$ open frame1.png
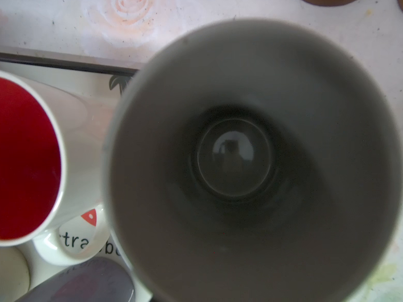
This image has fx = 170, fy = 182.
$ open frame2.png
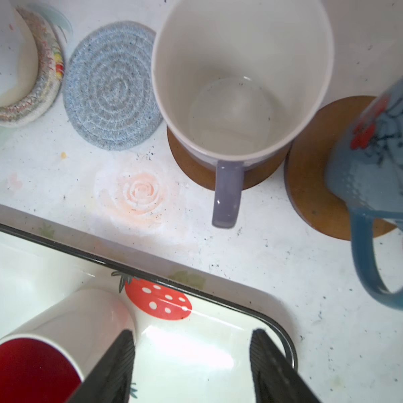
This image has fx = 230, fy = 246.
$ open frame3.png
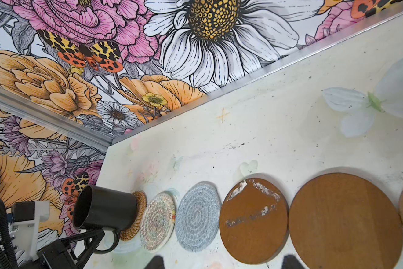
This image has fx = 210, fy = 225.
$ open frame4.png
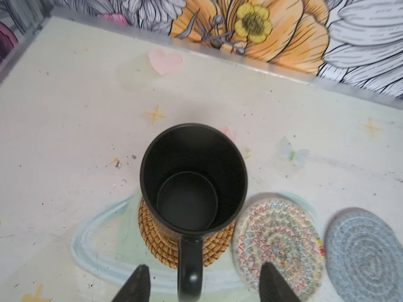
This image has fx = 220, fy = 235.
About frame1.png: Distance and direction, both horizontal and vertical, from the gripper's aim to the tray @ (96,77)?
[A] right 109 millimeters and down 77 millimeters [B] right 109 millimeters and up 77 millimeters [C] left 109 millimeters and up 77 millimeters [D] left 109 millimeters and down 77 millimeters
C
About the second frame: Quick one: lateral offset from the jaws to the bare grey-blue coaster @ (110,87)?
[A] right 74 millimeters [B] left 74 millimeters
B
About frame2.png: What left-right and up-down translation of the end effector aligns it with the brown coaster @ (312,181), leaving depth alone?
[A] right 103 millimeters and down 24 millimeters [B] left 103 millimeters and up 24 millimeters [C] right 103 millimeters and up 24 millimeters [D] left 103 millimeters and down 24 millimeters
C
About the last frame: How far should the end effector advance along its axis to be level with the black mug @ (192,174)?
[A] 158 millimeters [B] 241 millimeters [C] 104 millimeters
A
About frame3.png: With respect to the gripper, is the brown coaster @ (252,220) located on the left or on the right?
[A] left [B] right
B
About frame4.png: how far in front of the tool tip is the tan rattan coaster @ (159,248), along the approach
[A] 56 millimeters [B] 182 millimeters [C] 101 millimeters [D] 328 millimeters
C
